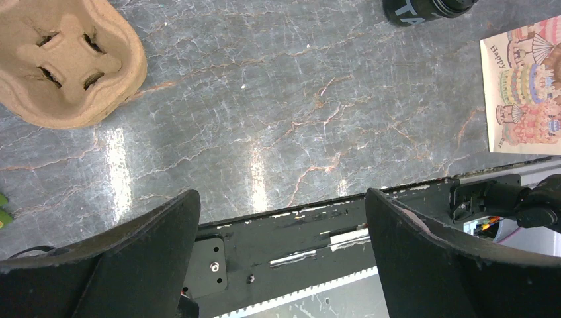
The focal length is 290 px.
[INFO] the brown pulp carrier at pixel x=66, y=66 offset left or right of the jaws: 18.8 cm left
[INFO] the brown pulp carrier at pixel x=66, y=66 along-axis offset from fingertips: 14.1 cm
